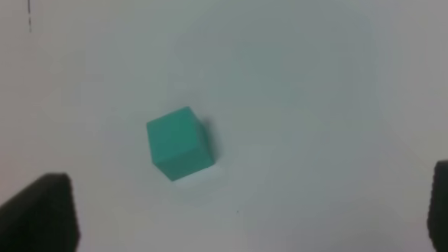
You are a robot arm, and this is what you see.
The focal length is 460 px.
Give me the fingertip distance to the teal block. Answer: About 26.8 cm
